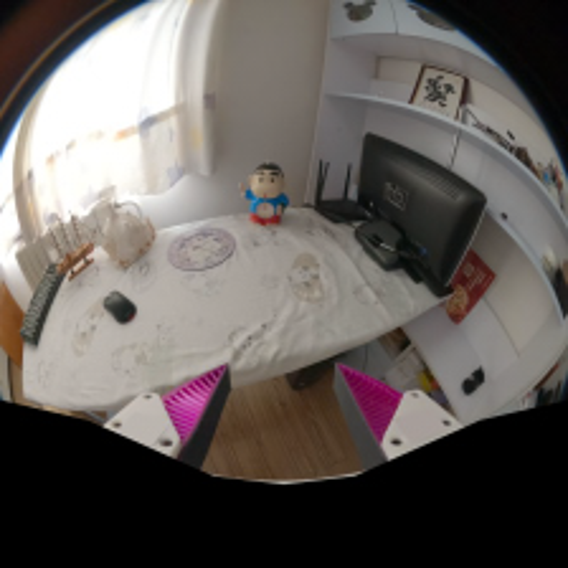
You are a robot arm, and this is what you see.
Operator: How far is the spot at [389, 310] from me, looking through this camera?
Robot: 22.4 inches.
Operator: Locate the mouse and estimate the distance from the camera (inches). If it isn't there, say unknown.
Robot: [120, 308], 17.3 inches
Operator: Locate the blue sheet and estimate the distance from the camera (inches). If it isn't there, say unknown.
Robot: unknown
